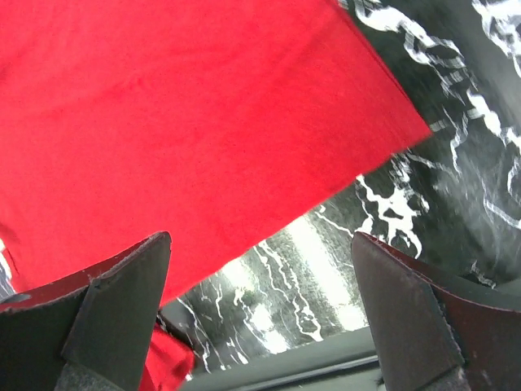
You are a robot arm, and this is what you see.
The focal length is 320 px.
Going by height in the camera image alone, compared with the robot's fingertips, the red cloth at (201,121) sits higher.
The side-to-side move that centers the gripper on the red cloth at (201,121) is 63 mm to the left.
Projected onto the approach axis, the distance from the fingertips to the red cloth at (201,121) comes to 197 mm.
